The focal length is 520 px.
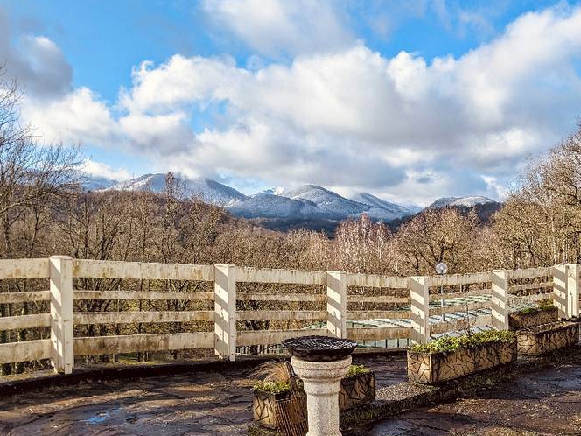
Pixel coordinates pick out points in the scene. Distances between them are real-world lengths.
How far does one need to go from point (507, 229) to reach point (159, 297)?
32.5 m

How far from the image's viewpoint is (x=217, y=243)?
98.2 ft

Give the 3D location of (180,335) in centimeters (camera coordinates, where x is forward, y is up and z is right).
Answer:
(630, -143, -134)

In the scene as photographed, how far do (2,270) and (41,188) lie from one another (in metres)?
13.4

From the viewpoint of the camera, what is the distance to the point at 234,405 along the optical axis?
4.96 metres

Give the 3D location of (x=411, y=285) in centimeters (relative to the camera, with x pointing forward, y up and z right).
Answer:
(866, -113, 202)

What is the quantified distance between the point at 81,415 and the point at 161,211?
27279 mm

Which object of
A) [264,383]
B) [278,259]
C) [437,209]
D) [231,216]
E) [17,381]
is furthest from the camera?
[437,209]

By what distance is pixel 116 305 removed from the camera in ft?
86.0

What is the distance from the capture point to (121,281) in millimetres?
22917

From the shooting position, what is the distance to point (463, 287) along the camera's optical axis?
33.6 m

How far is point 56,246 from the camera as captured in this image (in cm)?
2207

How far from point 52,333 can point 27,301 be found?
42cm

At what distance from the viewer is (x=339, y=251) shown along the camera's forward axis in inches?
2465

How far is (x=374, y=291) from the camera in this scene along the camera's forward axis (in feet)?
108

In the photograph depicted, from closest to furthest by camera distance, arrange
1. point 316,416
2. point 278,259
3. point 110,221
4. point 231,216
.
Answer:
1. point 316,416
2. point 110,221
3. point 278,259
4. point 231,216

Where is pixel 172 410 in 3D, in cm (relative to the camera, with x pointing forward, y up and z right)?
(477, -176, -108)

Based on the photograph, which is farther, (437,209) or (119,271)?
(437,209)

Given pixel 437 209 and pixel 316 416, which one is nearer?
pixel 316 416

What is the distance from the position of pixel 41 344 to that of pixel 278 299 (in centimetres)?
309

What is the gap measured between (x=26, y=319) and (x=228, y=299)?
226 centimetres

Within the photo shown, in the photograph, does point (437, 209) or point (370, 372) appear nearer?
point (370, 372)

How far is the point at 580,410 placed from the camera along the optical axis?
16.2 ft
